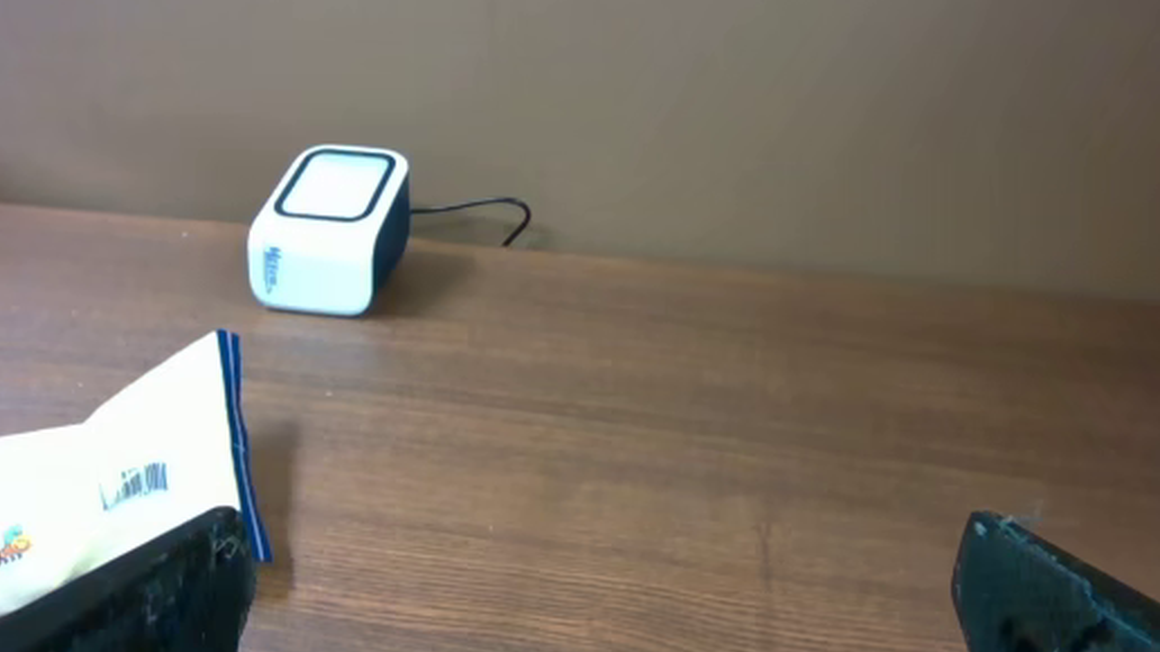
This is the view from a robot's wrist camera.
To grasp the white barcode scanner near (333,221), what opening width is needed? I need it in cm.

10.7 cm

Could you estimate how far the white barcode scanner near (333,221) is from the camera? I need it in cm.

50.3 cm

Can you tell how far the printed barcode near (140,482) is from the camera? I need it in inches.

11.8 in

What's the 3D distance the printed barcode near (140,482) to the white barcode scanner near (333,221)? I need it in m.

0.237 m

